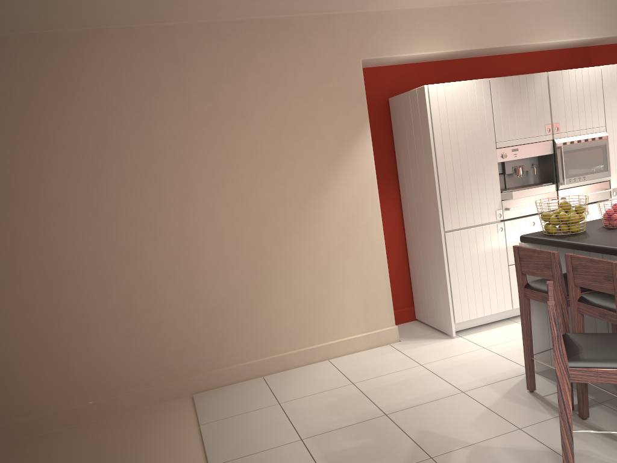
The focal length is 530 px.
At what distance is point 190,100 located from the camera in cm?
432

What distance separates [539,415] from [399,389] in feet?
3.28

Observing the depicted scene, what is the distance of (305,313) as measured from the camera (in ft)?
15.5

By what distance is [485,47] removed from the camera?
5066 mm

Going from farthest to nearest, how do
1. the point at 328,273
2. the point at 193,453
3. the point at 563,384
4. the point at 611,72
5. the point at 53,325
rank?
the point at 611,72 > the point at 328,273 > the point at 53,325 > the point at 193,453 > the point at 563,384

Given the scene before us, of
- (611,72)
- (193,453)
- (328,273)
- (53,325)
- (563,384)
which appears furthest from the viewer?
(611,72)

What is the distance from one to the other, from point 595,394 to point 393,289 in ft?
7.37

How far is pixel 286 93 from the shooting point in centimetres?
454

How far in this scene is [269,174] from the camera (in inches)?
179

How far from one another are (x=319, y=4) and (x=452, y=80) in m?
1.82

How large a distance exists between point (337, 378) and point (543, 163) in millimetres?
2854

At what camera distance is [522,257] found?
3494mm

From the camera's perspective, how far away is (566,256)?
10.2 ft

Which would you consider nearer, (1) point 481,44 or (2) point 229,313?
(2) point 229,313

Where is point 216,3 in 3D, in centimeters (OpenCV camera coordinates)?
(-67, -165, 392)

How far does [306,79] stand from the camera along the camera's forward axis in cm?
458

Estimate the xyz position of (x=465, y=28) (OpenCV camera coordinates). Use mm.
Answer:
(1465, -1864, 4988)

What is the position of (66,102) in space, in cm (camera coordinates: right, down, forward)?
(-184, -96, 405)

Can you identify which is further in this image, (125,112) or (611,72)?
(611,72)

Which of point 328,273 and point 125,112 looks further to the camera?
point 328,273

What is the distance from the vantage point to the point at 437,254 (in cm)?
488

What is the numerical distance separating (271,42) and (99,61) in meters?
1.37

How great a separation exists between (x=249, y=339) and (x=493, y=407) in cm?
205
